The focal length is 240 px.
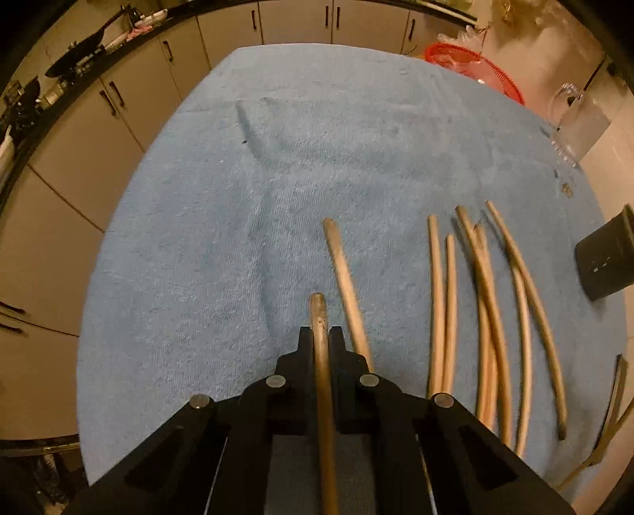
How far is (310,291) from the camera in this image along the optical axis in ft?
0.449

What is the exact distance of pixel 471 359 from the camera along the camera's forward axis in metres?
0.124

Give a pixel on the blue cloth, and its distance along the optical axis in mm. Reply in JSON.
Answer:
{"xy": [277, 199], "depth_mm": 157}

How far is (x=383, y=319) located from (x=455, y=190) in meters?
0.124

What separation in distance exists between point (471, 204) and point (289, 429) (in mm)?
196

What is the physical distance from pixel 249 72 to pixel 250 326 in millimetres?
310

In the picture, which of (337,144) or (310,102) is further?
(310,102)

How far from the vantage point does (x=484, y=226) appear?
15.5 centimetres

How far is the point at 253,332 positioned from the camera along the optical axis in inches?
5.04

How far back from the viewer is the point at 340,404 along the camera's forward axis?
0.072m

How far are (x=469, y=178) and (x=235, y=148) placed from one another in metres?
0.202

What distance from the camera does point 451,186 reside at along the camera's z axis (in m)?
0.167

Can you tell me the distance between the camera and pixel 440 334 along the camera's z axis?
0.410ft

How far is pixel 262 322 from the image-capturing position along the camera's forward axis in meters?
0.130

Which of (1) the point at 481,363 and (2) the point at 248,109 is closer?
(1) the point at 481,363

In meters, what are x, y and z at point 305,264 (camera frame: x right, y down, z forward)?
(-0.006, -0.004, 0.142)

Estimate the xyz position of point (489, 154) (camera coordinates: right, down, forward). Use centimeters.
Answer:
(18.4, -12.5, 18.8)

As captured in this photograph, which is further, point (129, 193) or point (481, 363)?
point (129, 193)
